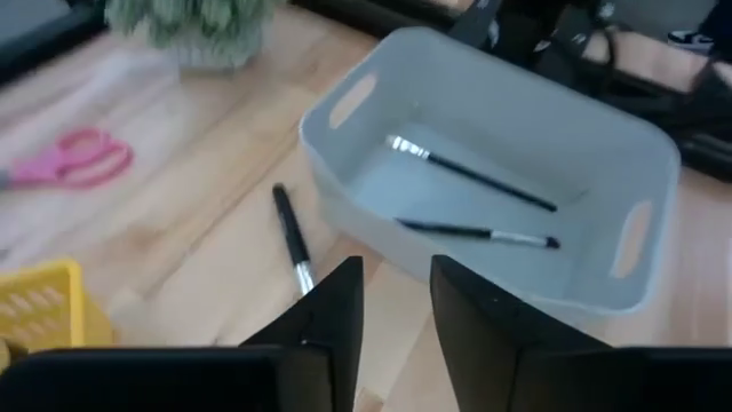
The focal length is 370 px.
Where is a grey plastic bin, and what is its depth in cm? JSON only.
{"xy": [595, 137], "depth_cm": 25.0}
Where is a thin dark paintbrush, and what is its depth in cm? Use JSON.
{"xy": [292, 238], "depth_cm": 25.5}
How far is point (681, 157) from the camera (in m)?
0.320
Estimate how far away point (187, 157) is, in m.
0.293
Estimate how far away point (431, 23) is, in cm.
39.5
